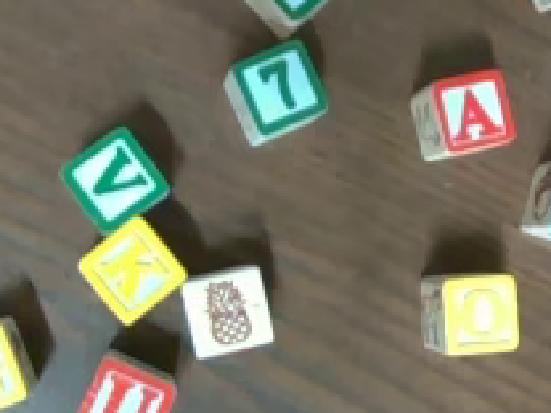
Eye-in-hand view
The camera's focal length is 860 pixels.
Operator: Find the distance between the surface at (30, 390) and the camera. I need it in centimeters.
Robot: approximately 31.4cm
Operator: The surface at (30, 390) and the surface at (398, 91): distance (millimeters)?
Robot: approximately 193mm
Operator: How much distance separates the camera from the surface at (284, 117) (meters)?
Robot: approximately 0.331m
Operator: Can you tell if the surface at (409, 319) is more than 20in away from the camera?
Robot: no
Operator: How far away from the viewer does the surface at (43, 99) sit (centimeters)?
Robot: approximately 34.8cm
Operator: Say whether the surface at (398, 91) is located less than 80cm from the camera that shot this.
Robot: yes
